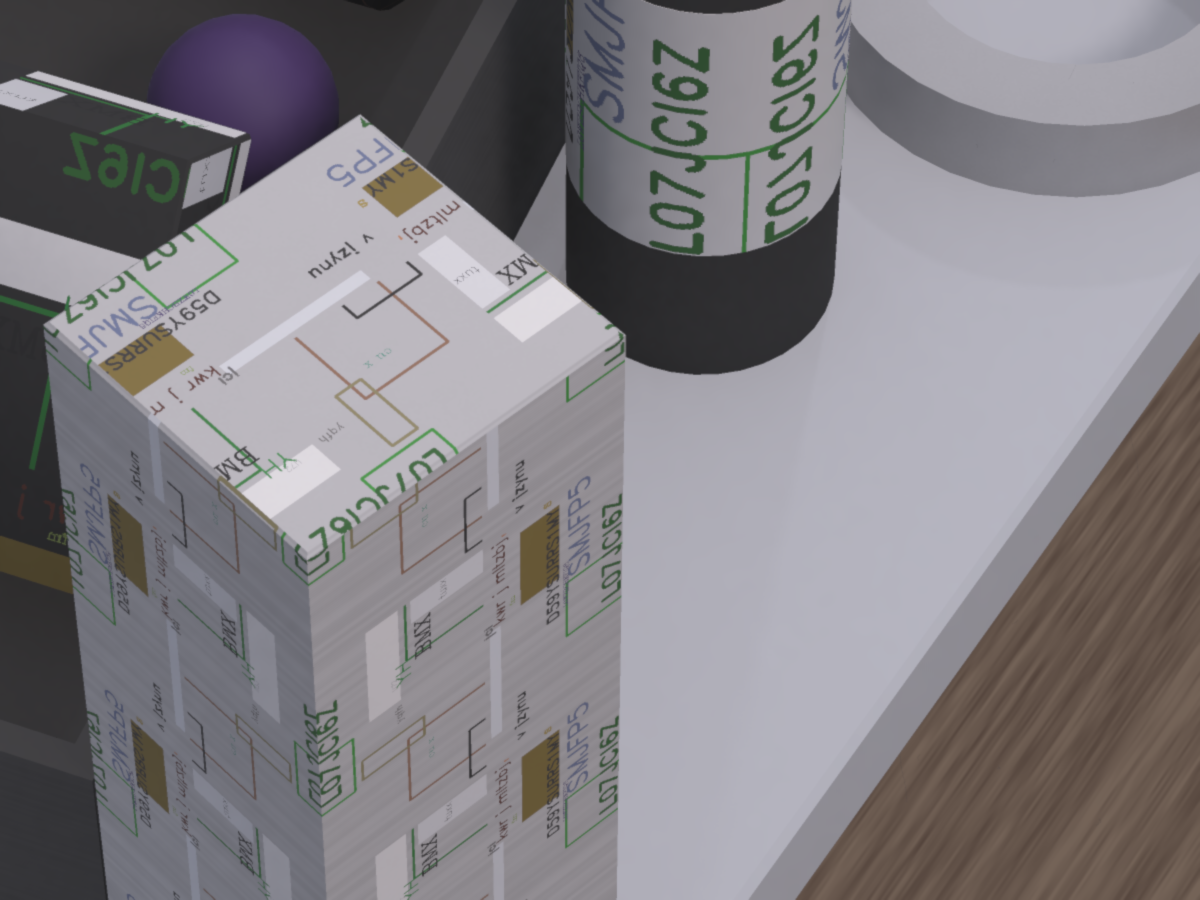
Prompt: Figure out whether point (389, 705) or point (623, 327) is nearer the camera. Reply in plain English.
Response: That's point (389, 705).

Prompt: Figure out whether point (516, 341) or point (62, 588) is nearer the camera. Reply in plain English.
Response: That's point (516, 341).

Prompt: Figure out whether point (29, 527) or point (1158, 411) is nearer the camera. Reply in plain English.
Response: That's point (29, 527).

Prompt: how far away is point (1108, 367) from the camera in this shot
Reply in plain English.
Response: Its depth is about 120.2 cm.

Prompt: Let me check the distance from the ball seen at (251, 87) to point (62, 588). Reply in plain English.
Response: About 13.0 cm, straight-line.

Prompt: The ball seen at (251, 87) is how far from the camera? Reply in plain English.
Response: It's 119.5 cm away.

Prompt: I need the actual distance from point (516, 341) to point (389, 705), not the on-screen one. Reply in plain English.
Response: The distance is about 7.0 cm.

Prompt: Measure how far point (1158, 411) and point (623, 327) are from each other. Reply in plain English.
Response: 92.3 cm

